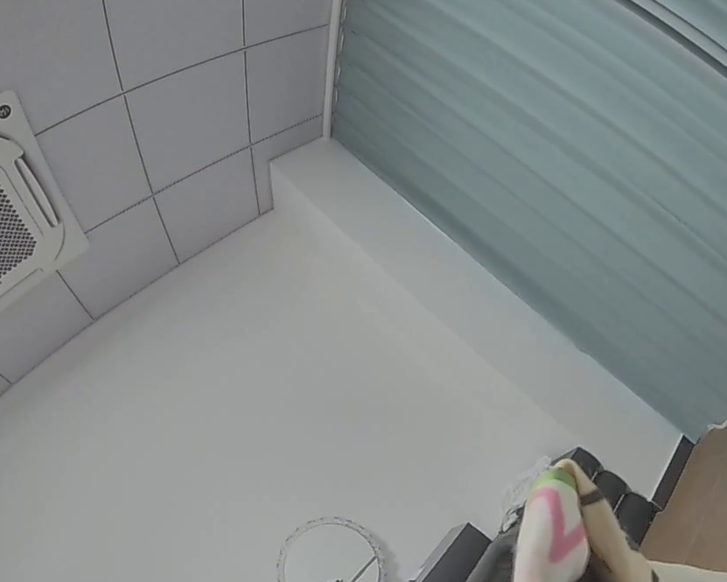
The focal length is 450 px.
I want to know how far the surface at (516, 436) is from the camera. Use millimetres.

About 2321 mm from the camera.

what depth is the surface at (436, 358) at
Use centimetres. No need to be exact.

I'd say 253 cm.

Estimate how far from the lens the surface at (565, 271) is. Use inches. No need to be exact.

The surface at (565, 271) sits about 80 in away.

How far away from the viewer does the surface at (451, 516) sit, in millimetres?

Around 2118 mm.

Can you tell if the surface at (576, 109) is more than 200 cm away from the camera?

No.

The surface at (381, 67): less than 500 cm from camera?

Yes.

